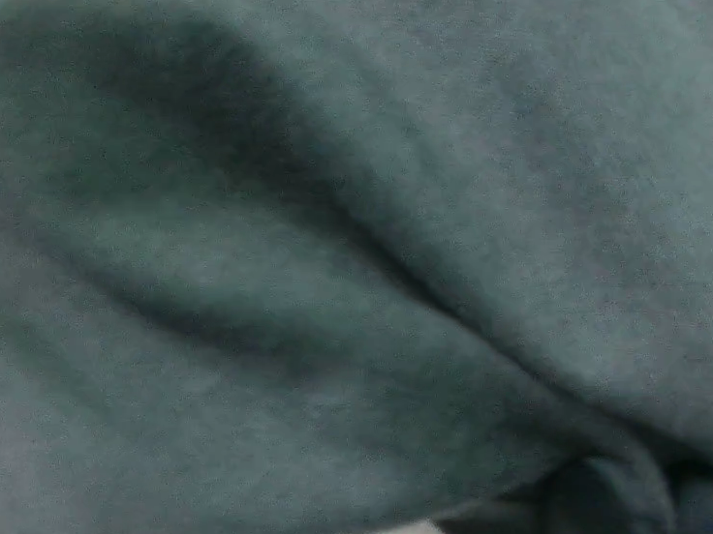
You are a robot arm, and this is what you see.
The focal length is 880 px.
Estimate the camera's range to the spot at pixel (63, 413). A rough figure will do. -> 12 centimetres
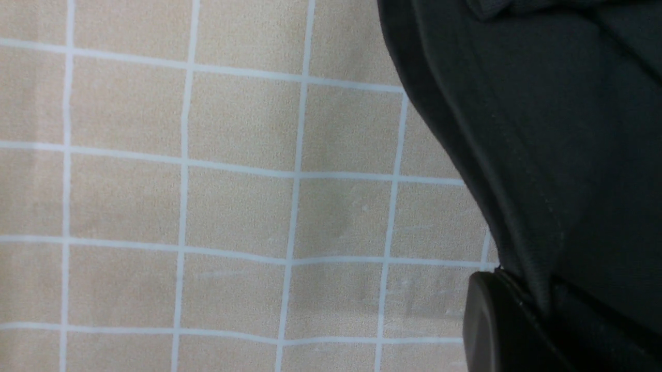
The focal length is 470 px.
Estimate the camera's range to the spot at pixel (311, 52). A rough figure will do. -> 20 centimetres
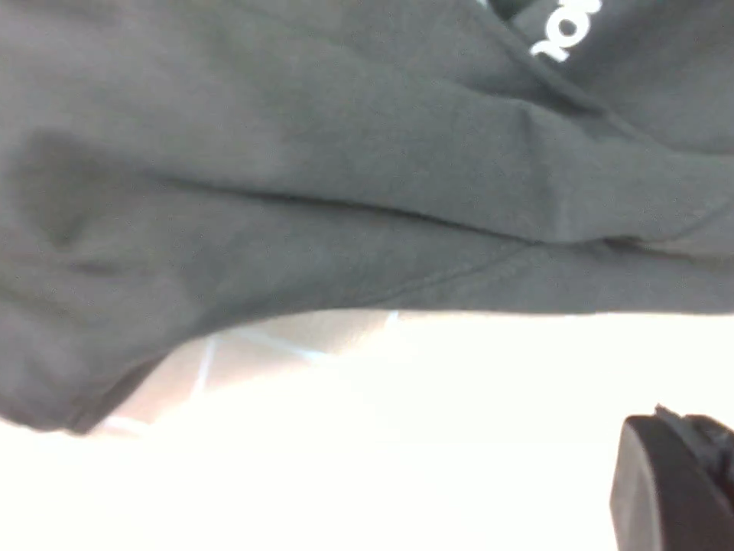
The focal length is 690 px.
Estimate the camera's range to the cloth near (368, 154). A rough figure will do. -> 18 centimetres
